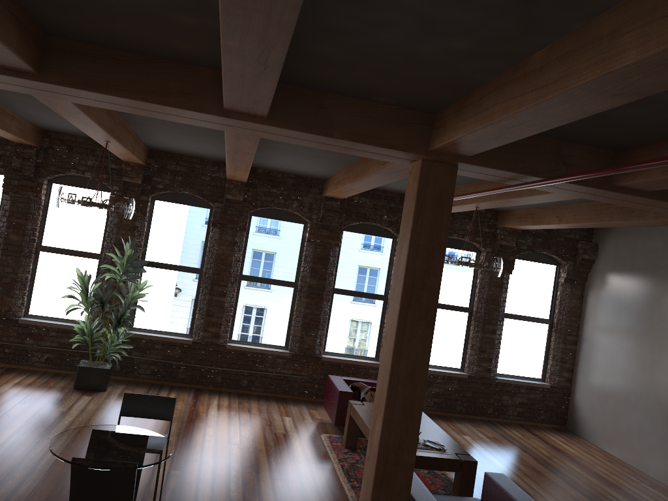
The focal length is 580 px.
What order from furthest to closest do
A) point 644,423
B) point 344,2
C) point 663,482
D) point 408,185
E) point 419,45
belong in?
point 644,423, point 663,482, point 408,185, point 419,45, point 344,2

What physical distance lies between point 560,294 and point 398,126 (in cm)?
682

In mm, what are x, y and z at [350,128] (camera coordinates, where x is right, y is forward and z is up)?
(117, 4057, 667)

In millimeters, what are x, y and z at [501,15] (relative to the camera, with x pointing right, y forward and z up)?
(711, 2444, 879)

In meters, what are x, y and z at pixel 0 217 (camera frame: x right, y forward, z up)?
(-4.75, 8.23, 0.09)

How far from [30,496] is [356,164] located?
14.5 ft

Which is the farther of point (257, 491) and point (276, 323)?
point (276, 323)

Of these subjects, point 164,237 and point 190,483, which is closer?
point 190,483

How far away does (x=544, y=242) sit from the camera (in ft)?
31.5

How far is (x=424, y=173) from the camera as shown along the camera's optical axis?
4.28 meters

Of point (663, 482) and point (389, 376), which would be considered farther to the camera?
point (663, 482)

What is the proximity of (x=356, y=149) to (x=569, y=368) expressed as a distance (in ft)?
23.6

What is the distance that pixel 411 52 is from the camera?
3.03m

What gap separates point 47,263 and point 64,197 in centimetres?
286

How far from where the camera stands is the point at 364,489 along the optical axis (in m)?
4.33

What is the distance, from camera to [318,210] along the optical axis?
8.93 meters

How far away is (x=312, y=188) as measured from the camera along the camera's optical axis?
8.92m

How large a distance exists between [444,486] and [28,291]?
6281mm

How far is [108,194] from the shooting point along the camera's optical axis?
20.0ft

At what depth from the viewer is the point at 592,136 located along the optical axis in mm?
4106

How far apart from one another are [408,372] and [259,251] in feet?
16.7

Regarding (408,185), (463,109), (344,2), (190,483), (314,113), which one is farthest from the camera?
(190,483)

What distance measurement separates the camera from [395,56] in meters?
3.12
